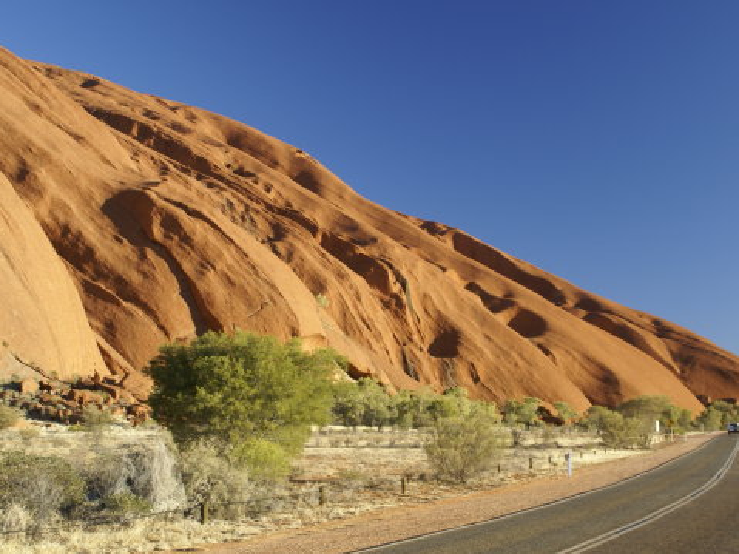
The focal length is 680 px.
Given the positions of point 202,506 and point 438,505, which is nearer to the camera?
point 202,506

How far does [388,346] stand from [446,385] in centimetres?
853

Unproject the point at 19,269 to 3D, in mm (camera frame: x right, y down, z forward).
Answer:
(-21842, -481, 42339)

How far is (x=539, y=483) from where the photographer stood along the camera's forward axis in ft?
73.4

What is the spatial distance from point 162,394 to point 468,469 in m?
10.7

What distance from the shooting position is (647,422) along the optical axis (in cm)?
6385

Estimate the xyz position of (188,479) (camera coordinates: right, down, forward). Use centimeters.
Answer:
(-446, 499, 1680)

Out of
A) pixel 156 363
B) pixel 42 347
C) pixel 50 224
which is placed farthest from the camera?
pixel 50 224

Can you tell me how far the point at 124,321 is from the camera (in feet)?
161

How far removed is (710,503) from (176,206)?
50.6 m

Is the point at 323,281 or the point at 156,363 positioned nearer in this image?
the point at 156,363

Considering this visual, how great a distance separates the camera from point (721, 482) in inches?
845

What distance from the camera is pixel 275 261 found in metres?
61.3

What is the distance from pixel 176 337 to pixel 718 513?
4097 centimetres

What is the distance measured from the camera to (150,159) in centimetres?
7443

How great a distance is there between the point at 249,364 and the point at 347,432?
3149 cm

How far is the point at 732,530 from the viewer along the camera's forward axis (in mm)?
12111

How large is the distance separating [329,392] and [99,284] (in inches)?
1374

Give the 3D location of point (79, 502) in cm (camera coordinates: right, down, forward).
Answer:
(-630, 489, 1475)

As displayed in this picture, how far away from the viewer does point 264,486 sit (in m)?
18.3

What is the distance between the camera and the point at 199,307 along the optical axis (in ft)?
175

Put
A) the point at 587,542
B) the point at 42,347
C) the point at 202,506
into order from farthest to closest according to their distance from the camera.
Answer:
the point at 42,347
the point at 202,506
the point at 587,542

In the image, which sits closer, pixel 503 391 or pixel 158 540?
pixel 158 540
